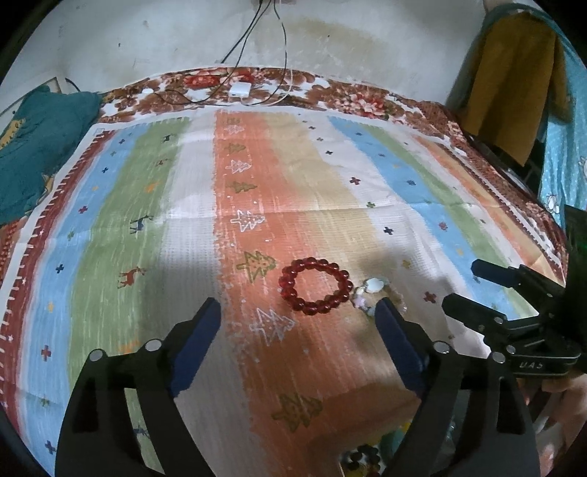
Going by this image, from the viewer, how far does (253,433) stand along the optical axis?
12.5cm

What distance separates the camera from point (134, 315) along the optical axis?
6.53 inches

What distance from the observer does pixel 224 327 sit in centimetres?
18.2

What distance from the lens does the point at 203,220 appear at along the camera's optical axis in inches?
10.29

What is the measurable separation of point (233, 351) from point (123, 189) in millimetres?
302

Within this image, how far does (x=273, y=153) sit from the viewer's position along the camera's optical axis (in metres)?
0.40

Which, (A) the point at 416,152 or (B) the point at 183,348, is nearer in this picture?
(B) the point at 183,348

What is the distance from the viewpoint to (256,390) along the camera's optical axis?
0.494 ft

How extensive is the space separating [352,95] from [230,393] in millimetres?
976

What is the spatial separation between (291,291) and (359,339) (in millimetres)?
84

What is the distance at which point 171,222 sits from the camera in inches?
9.80

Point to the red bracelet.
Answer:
[316,286]

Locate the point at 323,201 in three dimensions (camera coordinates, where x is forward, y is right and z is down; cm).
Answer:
(32.6, 3.8, -5.9)

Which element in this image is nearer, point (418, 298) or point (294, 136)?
point (418, 298)

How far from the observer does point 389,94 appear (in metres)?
0.86

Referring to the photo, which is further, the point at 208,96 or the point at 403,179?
the point at 208,96

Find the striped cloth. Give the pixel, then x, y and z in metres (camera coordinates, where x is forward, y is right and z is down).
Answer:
[294,191], at (0.330, -0.005, -0.076)

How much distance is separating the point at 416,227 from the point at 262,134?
359 mm

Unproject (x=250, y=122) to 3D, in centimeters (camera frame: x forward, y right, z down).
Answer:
(47.6, -11.3, -28.7)
